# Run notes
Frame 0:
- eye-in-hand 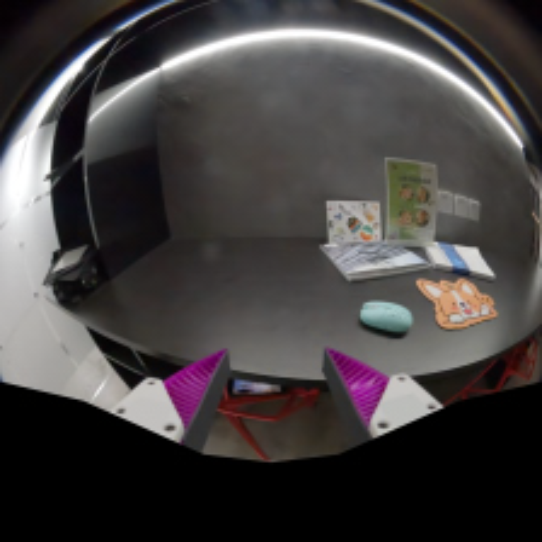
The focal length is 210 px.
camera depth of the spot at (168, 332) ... 37 cm
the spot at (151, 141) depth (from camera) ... 69 cm
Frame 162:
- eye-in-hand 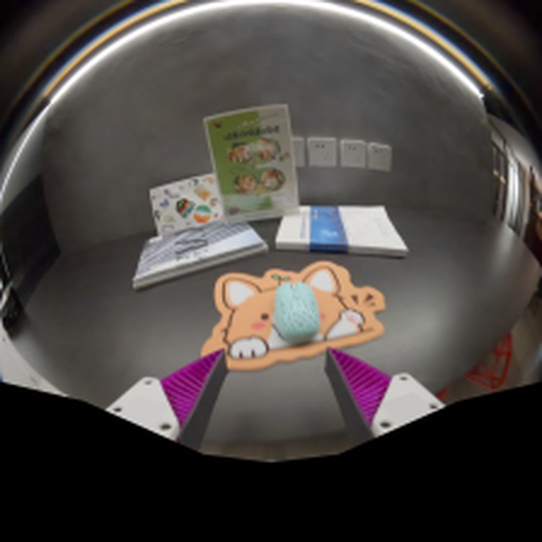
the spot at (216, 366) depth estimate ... 13 cm
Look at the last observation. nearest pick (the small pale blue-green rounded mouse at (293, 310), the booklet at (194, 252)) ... The small pale blue-green rounded mouse
